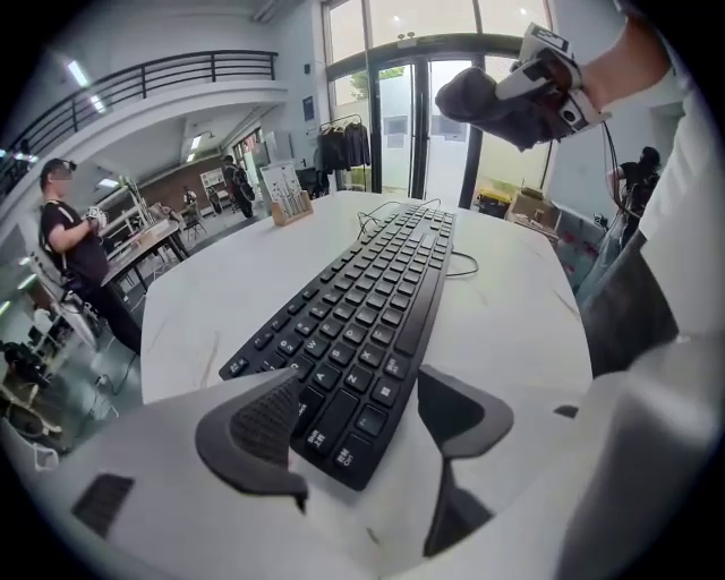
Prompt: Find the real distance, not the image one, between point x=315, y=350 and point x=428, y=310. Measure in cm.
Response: Roughly 9.6 cm.

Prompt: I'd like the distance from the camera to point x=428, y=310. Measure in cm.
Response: I'd estimate 13.9 cm.

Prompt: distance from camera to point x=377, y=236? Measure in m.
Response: Depth: 0.247 m.

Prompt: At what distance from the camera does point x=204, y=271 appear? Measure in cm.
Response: The camera is 25.7 cm from point x=204, y=271.

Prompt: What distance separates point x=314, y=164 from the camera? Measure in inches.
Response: 105.3 in or so.

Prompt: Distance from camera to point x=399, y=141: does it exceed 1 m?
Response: yes

